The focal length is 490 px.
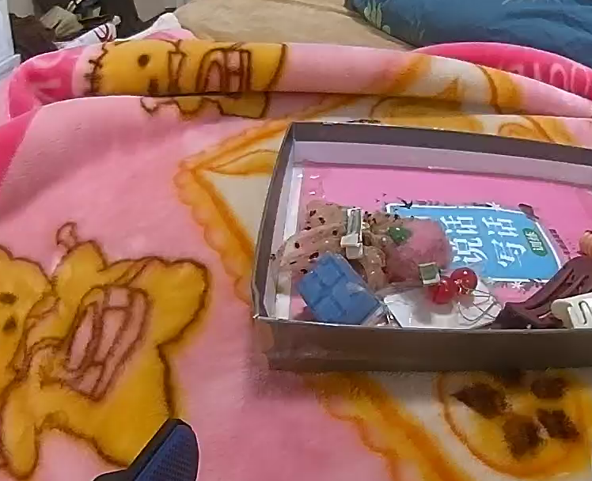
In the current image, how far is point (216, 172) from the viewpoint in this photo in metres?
0.415

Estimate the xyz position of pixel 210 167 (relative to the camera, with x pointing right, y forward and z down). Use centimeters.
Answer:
(-7.6, 42.1, -6.4)

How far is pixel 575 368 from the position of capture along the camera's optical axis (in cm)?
24.3

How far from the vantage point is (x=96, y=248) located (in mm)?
339

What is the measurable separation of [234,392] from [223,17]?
957mm

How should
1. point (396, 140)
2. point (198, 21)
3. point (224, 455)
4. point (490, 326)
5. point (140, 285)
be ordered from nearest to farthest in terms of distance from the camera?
point (224, 455) < point (490, 326) < point (140, 285) < point (396, 140) < point (198, 21)

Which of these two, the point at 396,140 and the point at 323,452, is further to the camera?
the point at 396,140

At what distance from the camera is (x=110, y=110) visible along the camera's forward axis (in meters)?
0.439

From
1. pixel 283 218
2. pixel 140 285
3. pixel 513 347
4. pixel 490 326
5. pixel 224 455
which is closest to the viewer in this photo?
pixel 224 455

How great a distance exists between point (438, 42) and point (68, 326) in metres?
0.670

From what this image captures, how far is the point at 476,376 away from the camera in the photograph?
0.246 meters

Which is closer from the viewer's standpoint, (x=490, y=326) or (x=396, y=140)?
(x=490, y=326)

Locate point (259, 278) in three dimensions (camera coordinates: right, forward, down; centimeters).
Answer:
(-2.0, 26.6, 2.1)

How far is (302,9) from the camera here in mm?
1073

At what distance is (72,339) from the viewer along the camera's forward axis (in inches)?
10.52

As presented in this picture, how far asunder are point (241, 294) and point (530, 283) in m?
0.193

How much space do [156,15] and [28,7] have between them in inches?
56.80

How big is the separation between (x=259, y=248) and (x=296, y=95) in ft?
0.966

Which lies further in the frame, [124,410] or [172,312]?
[172,312]

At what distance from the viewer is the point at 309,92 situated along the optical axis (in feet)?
1.688

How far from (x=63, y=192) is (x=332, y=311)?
27.4 centimetres

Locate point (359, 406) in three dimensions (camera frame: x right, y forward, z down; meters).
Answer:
(0.031, 0.235, 0.083)

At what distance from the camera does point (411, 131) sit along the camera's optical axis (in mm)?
408
